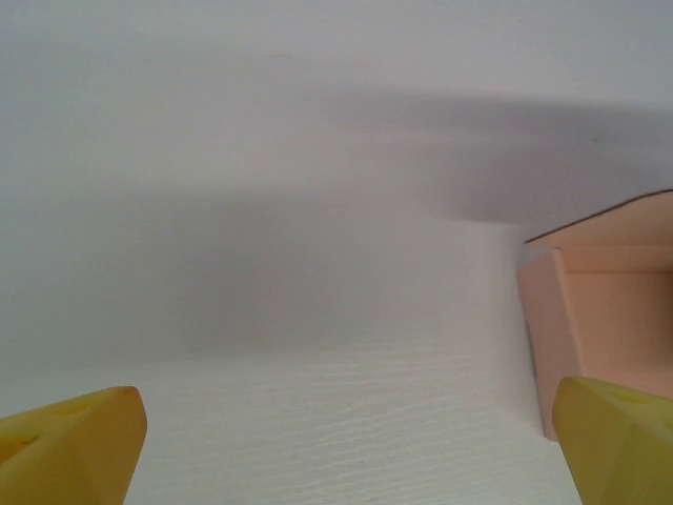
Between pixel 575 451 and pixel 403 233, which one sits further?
pixel 403 233

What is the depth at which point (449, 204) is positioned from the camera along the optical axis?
278mm

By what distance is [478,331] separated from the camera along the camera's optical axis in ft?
0.827

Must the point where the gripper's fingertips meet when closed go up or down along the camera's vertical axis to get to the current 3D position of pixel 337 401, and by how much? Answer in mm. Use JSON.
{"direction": "down", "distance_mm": 46}

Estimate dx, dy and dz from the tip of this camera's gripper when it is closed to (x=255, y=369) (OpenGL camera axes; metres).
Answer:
(-0.044, -0.028, -0.127)

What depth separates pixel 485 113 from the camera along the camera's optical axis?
1.018 ft

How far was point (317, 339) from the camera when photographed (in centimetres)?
23.2

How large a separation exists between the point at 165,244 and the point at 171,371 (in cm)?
7.0

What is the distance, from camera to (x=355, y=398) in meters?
0.226

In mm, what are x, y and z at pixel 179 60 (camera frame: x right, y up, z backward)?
(-103, 129, -274)

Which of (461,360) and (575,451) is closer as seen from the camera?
(575,451)

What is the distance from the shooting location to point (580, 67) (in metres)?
0.347

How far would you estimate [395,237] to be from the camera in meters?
0.262

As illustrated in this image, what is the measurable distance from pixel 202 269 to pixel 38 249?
3.40 inches

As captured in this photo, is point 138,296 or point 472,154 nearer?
point 138,296

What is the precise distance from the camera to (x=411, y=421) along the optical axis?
227 millimetres

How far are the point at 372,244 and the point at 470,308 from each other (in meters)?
0.073

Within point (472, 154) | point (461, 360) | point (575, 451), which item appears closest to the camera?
point (575, 451)

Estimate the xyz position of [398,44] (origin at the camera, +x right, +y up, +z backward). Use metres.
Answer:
(0.050, 0.160, -0.316)

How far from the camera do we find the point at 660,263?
10.85 inches

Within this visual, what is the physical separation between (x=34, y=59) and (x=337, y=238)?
0.720 ft

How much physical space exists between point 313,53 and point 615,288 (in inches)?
10.60

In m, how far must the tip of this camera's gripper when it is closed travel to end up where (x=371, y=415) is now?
0.143

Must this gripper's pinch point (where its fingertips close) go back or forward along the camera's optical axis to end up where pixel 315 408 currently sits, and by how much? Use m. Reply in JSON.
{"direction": "forward", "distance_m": 0.127}

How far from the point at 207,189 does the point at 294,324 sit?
97 mm

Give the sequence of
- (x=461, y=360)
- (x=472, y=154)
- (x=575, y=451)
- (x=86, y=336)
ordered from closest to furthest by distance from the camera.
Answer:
1. (x=575, y=451)
2. (x=86, y=336)
3. (x=461, y=360)
4. (x=472, y=154)

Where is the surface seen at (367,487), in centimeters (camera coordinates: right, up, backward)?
(1.8, -12.2, -21.2)
